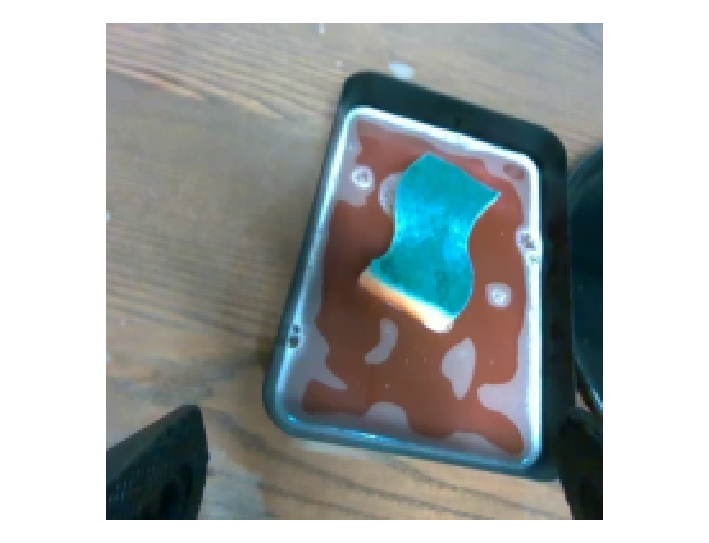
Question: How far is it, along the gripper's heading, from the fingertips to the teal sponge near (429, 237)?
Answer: 214 millimetres.

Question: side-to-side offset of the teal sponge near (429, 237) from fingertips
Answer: 32 millimetres to the right to line up with the teal sponge near (429, 237).

